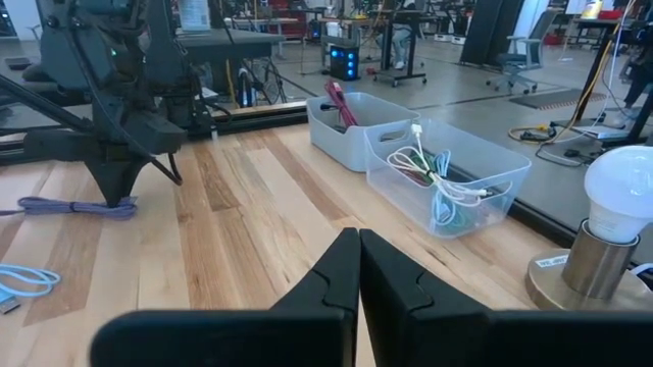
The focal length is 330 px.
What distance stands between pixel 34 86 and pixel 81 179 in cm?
47.8

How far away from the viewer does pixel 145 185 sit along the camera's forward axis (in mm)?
513

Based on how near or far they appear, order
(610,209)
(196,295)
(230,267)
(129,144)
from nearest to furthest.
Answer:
(610,209), (196,295), (230,267), (129,144)

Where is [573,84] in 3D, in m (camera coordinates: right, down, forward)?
(3.511, -1.507, 4.788)

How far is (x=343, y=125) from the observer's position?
2.251ft

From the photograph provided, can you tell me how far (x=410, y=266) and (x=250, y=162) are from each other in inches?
21.20

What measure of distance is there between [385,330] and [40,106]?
70.3cm

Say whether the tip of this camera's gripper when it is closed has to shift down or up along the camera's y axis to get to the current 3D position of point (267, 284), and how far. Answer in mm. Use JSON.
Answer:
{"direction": "down", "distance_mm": 77}

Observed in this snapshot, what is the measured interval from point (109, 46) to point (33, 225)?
0.25 metres

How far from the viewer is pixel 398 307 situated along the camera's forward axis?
0.215 ft

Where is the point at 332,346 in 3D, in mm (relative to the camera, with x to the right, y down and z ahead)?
(0, 18, 38)

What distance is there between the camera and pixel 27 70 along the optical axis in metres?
0.83

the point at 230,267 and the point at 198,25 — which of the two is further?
the point at 198,25

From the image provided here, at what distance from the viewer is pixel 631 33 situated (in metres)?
2.83

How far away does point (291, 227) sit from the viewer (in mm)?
420

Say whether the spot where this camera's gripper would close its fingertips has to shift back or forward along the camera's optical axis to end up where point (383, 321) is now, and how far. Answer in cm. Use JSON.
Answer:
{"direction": "back", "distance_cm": 3.2}

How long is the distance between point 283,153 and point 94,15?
1.096 feet

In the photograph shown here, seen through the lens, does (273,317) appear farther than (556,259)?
No

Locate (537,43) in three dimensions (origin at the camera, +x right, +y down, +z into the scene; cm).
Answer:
(302.5, -212.0, 485.4)

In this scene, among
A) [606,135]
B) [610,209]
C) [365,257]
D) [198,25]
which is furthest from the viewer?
[606,135]

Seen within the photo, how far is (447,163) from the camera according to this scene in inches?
20.83

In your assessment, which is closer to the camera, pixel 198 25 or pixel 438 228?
pixel 438 228

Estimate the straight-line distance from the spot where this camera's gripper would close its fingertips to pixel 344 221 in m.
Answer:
0.32

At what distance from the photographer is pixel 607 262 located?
0.922 ft

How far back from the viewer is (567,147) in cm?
328.6

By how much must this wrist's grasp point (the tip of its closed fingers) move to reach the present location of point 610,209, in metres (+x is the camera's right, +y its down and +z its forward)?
(0.210, -0.003, 0.152)

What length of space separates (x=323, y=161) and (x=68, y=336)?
1.355 ft
